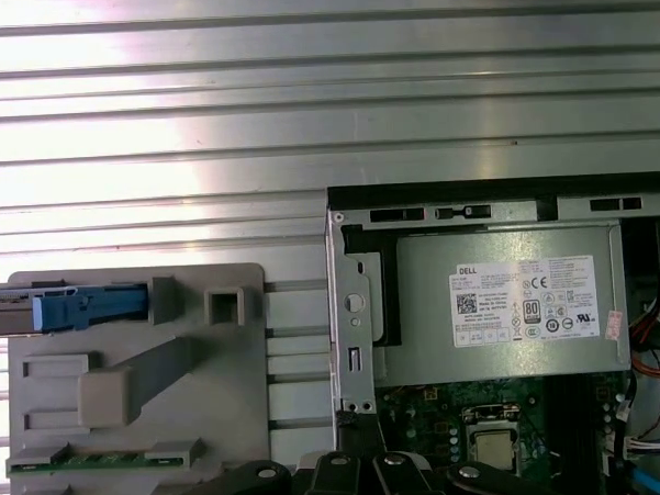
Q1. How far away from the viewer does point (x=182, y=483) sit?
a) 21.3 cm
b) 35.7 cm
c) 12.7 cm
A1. b)

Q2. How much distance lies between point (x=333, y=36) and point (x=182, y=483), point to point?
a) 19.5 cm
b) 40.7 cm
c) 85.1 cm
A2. b)

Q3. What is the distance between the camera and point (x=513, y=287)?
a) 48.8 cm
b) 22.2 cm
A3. b)

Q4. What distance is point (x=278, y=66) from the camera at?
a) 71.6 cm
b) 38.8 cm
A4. b)

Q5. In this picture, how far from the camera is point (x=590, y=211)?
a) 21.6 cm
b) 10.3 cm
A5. a)

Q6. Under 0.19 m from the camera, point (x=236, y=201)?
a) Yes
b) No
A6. b)

